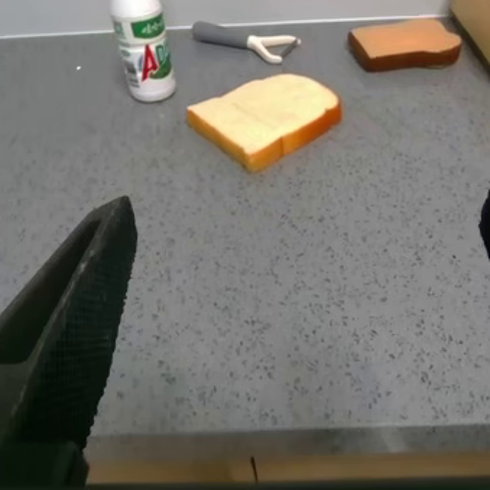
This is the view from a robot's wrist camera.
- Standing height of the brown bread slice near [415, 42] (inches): 0.9
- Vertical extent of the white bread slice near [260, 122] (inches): 0.8
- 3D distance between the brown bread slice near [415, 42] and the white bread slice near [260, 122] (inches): 9.1
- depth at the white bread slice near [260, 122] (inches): 17.1
